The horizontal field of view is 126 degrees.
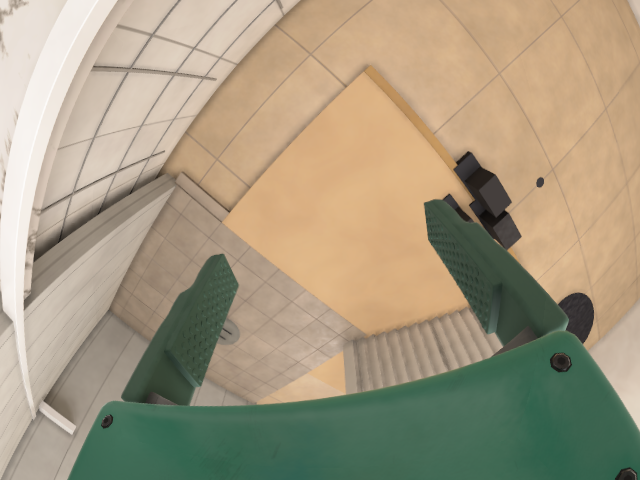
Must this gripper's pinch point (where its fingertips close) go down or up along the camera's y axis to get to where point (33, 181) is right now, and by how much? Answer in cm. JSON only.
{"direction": "up", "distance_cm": 8.2}

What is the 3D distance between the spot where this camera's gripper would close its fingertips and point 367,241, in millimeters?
1218

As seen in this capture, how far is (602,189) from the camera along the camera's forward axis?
1195 millimetres

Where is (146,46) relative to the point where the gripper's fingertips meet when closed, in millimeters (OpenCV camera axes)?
(-367, -410, 293)

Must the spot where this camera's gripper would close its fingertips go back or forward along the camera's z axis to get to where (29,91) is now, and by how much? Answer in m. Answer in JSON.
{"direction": "forward", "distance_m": 0.035}

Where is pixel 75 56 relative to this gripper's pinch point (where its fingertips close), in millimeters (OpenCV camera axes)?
(-261, -198, 39)

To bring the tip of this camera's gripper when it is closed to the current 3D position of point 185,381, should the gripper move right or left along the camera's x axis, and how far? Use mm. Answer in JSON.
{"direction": "left", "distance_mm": 53}

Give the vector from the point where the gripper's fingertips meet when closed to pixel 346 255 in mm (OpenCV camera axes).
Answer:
(124, 70, 1233)

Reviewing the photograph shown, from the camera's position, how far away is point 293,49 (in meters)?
0.989

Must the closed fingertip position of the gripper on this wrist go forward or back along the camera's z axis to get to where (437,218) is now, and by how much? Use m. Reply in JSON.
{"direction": "back", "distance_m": 0.029}

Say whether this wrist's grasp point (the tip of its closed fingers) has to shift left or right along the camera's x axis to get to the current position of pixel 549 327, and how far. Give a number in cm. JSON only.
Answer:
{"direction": "right", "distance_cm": 5.2}

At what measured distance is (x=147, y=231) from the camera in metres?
1.313

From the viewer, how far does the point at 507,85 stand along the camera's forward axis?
1.007 metres

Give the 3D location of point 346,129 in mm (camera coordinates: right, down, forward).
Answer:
(107, -447, 1115)

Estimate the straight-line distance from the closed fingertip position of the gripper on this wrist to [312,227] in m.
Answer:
1.171

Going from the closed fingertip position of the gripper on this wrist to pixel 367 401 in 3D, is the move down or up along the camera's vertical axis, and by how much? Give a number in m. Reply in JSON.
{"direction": "down", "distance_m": 0.023}

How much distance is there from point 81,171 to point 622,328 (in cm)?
397.4

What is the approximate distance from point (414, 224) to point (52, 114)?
1324 mm

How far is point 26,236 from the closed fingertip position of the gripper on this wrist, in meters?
0.494

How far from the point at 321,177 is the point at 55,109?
1050 mm
